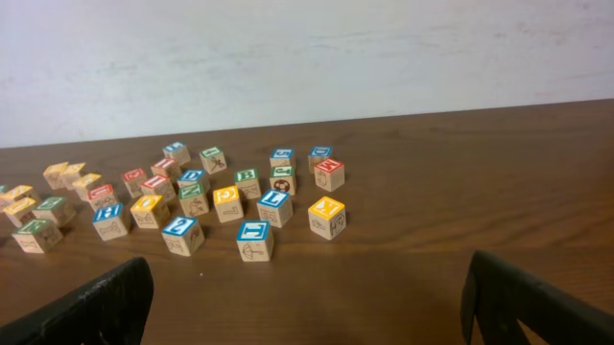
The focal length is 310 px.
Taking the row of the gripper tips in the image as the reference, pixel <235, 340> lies below it.
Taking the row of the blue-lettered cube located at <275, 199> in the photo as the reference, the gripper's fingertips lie below it.
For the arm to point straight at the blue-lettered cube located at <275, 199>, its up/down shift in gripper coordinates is 0.109 metres down.
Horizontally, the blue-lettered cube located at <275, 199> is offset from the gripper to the left.
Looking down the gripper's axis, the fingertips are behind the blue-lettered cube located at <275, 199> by 0.242 metres.
